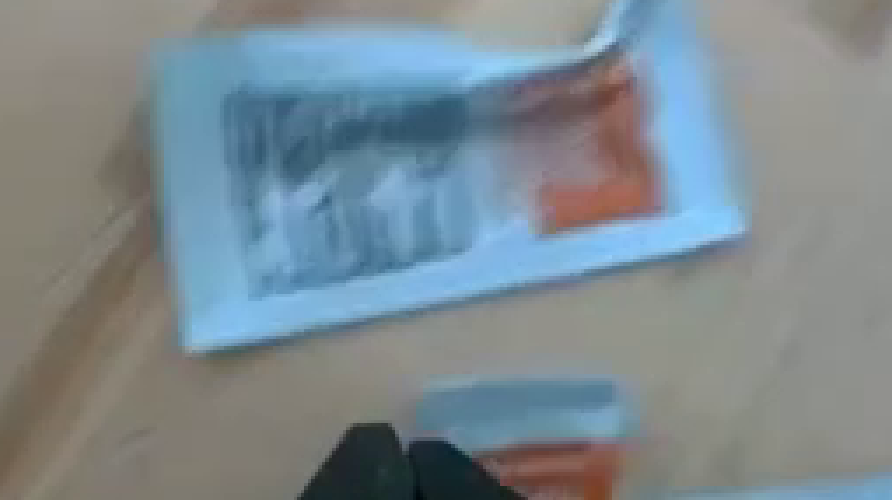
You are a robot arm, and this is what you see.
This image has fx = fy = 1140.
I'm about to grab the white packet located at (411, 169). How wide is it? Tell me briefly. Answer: The white packet located at (411, 169) has a width of 0.030 m.
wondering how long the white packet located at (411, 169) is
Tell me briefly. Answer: The actual length of the white packet located at (411, 169) is close to 0.064 m.
